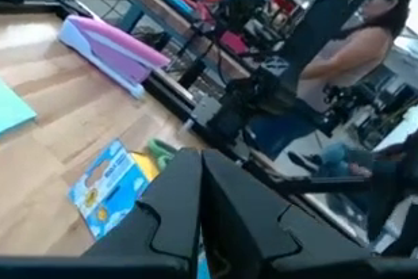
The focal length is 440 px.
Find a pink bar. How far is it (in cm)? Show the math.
Position in the image: (116, 50)
Opposite edges: (69, 16), (148, 75)
Span in pixels = √((148 - 69)² + (75 - 16)²) = 99 px
Physical span ≈ 16.0 cm
Distance from the camera = focal length × physical span / span in pixels = 440 × 16.0 / 99 = 71.1 cm
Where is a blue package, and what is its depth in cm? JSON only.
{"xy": [110, 180], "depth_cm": 38.7}
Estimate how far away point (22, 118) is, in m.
0.45
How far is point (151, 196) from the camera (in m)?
0.08
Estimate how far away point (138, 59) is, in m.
0.72
